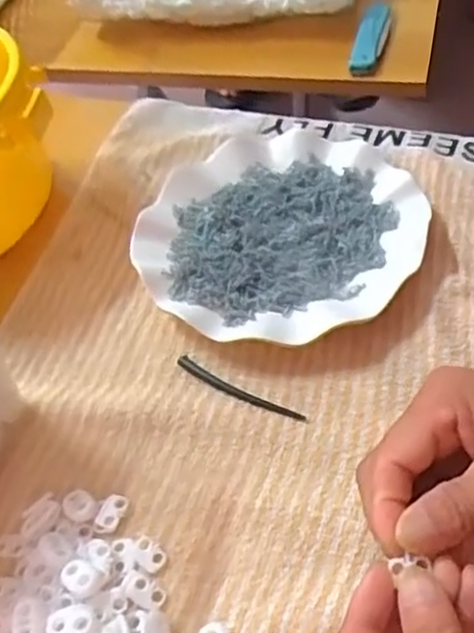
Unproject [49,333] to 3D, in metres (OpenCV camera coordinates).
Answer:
(-0.117, 0.012, 0.458)

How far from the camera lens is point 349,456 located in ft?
1.190

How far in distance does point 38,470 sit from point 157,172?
253 millimetres

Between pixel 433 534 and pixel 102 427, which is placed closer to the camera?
pixel 433 534

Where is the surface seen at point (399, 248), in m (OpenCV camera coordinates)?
(0.105, -0.043, 0.434)

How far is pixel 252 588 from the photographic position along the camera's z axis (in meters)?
0.331

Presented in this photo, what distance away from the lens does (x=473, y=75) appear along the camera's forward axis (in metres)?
1.472

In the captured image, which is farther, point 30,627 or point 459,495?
point 30,627

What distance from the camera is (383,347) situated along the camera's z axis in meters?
0.399

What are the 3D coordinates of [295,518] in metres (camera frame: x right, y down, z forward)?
(0.031, 0.103, 0.346)

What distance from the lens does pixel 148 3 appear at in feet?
2.111

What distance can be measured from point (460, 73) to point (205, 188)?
117.5cm

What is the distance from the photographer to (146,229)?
46.8 centimetres

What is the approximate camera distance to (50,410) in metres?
0.414

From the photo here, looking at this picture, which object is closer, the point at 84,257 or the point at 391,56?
the point at 84,257

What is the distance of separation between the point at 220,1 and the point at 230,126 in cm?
14.7

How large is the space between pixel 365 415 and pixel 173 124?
315 millimetres

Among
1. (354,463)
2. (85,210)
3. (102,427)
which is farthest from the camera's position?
(85,210)

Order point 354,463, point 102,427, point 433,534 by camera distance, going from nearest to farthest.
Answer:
1. point 433,534
2. point 354,463
3. point 102,427

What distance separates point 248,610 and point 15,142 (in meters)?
0.307

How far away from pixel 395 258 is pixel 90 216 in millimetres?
221

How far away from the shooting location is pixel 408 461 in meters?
0.286

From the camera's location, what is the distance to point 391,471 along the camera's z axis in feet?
0.944
